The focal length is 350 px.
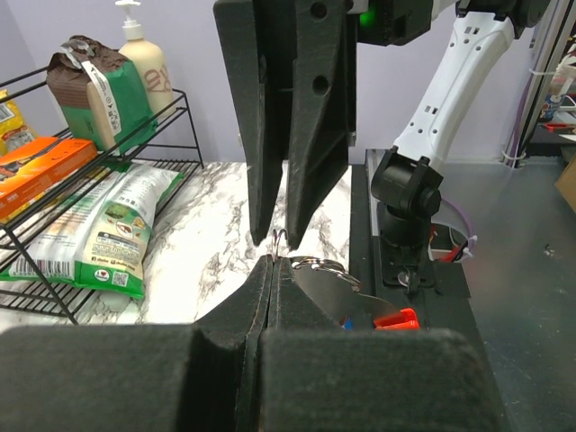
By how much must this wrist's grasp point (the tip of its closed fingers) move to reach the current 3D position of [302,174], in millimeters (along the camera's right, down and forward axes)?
(12, -41, 23)

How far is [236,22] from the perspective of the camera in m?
0.171

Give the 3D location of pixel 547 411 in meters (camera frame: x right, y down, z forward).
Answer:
(0.259, 0.193, 0.352)

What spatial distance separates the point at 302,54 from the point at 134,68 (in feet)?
1.617

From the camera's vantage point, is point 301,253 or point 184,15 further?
point 184,15

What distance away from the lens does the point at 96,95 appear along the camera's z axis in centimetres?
48.5

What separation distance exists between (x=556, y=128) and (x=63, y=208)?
103.9 centimetres

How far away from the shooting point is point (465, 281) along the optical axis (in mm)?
489

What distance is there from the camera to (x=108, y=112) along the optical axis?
1.643 feet

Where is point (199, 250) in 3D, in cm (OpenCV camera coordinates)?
(-14.8, 4.9, 57.4)

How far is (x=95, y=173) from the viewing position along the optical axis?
0.552 metres

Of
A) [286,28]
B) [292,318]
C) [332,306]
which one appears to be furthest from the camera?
[286,28]

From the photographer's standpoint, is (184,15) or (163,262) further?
(184,15)

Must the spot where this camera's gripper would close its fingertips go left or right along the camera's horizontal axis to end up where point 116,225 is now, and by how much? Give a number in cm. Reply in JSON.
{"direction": "left", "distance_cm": 24.1}

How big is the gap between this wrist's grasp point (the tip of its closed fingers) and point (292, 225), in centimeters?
3.0

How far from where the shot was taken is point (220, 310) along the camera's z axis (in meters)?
0.089

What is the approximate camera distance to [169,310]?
1.570ft

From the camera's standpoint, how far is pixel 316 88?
17.2cm

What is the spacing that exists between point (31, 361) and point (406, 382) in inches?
1.30

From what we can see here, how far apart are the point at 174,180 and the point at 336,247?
31.1 centimetres

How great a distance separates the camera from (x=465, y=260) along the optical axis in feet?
1.715

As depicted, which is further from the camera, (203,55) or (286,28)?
(203,55)

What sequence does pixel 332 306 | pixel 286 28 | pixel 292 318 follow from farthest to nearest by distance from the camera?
pixel 286 28 → pixel 332 306 → pixel 292 318

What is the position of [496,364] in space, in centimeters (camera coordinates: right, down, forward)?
(23.2, 16.3, 39.3)

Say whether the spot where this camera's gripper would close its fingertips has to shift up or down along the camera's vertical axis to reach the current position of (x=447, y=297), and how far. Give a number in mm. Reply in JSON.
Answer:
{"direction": "down", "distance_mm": 84}

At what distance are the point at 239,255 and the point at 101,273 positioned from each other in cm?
19.6

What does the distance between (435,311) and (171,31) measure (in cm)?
69.6
